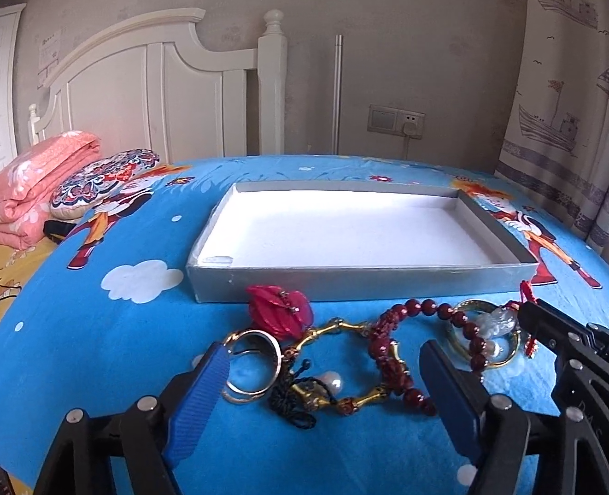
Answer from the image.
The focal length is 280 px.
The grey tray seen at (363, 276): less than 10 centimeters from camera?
No

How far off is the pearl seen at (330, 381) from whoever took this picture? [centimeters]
About 13.5 centimeters

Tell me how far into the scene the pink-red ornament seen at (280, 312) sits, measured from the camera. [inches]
About 6.2 inches

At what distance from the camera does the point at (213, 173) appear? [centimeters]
About 45.2 centimeters

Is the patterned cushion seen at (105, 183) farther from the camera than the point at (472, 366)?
Yes

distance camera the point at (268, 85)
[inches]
About 29.5 inches

